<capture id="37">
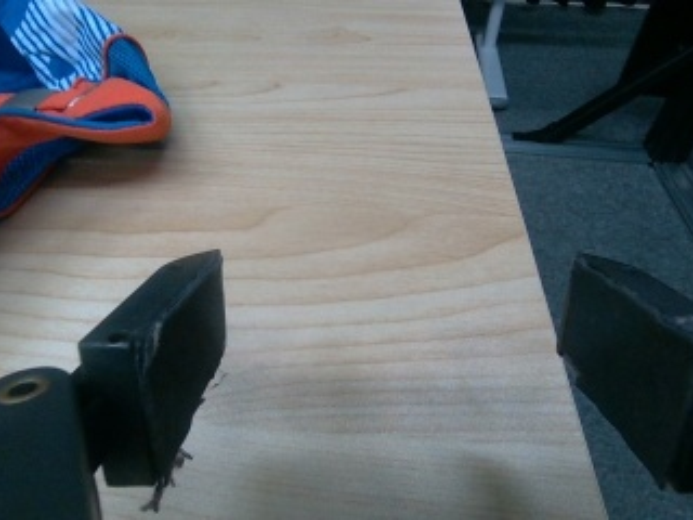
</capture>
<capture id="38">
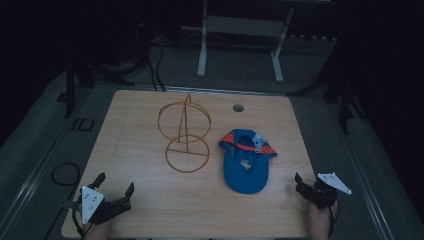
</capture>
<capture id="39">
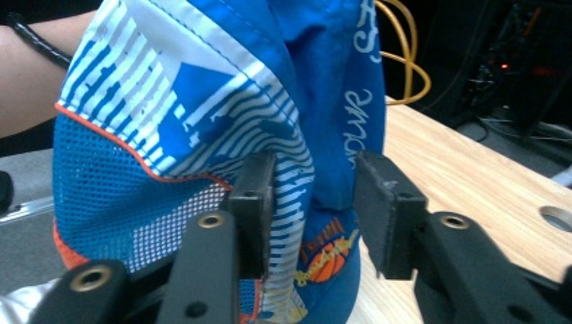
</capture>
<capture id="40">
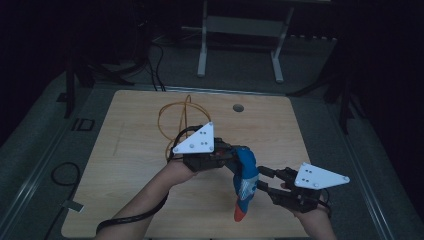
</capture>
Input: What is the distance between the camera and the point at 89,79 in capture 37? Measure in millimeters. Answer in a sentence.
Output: The point at 89,79 in capture 37 has a depth from the camera of 206 millimeters.
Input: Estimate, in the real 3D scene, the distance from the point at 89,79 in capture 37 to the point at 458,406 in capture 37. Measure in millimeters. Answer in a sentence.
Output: The Euclidean distance from the point at 89,79 in capture 37 to the point at 458,406 in capture 37 measures 203 millimeters.
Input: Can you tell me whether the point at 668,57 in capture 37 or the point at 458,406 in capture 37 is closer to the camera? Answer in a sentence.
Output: Measured from the camera, the closer of the point at 668,57 in capture 37 and the point at 458,406 in capture 37 is the point at 458,406 in capture 37.
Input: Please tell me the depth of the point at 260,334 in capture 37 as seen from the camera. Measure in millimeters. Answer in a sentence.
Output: The estimated depth of the point at 260,334 in capture 37 from the camera is 140 millimeters.
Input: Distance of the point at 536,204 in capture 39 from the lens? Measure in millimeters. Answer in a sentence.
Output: Seen from the camera, the point at 536,204 in capture 39 lies at a depth of 429 millimeters.
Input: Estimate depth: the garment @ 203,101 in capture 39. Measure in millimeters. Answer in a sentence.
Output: In camera coordinates, the garment @ 203,101 in capture 39 has a depth of 101 millimeters.
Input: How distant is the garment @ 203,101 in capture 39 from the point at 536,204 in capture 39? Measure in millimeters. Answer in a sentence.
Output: A string stretched from the point at 536,204 in capture 39 to the garment @ 203,101 in capture 39 would measure 524 millimeters.
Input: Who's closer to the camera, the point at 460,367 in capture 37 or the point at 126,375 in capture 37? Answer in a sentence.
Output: Weighing the point at 460,367 in capture 37 against the point at 126,375 in capture 37 for camera distance, the nearer is the point at 126,375 in capture 37.
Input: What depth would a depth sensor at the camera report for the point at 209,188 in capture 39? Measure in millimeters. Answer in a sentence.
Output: Relative to the camera, the point at 209,188 in capture 39 sits at a depth of 111 millimeters.
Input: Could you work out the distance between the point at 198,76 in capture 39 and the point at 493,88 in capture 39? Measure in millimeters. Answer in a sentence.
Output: The direct distance between the point at 198,76 in capture 39 and the point at 493,88 in capture 39 works out to 2127 millimeters.
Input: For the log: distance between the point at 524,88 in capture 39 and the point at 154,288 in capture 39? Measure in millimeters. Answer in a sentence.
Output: Measured point to point, the point at 524,88 in capture 39 and the point at 154,288 in capture 39 are 2088 millimeters apart.
